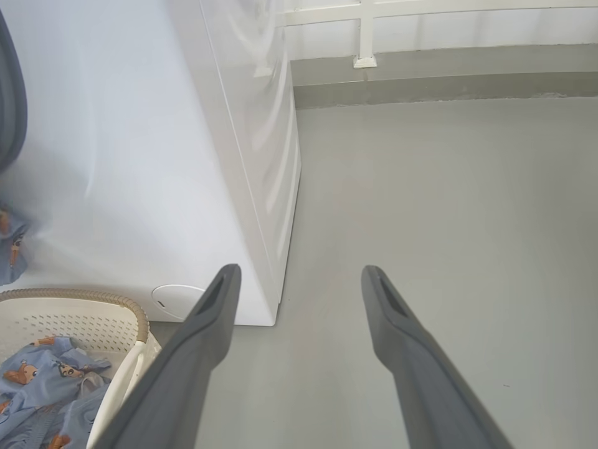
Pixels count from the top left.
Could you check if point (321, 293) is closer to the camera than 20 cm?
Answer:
no
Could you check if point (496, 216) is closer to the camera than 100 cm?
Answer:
yes
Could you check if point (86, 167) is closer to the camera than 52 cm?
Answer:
yes
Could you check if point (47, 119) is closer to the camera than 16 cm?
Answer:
no
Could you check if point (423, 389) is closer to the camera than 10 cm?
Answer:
yes
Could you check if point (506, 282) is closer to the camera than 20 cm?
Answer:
no
